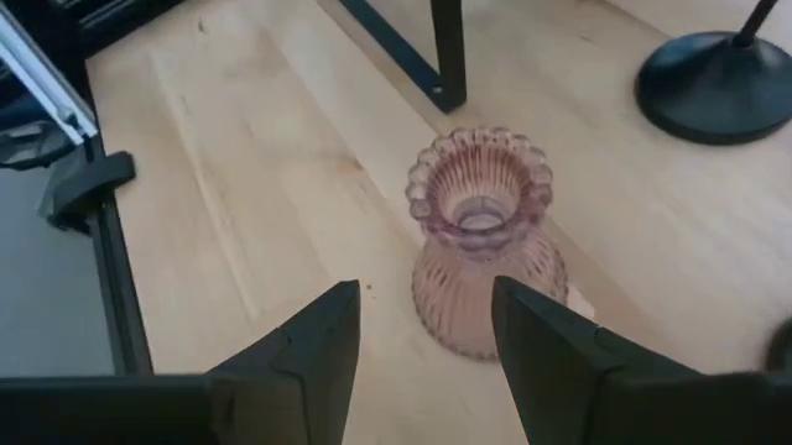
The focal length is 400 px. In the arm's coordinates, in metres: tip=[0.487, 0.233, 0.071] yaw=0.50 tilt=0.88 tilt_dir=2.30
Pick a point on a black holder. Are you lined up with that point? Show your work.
Black holder: pixel (713, 84)
Spot straight below the gripper: (461, 341)
Gap right in the picture ≈ 0.129 m
Gap up in the picture ≈ 0.112 m
Picture right, in the arm's axes = (cos(yaw), sin(yaw)) = (cos(0.50), sin(0.50)) = (0.878, 0.479)
Picture up, in the arm's axes = (-sin(yaw), cos(yaw)) = (-0.479, 0.878)
Move = gap right × picture right + gap up × picture up = 0.129 × (0.878, 0.479) + 0.112 × (-0.479, 0.878) = (0.060, 0.160) m
Goal = tip + move = (0.487, 0.233) + (0.060, 0.160) = (0.547, 0.393) m
Distance to move = √(0.060² + 0.160²) = 0.171 m
Lined up (within 0.02 m)? 0.171 ≥ 0.02, so no
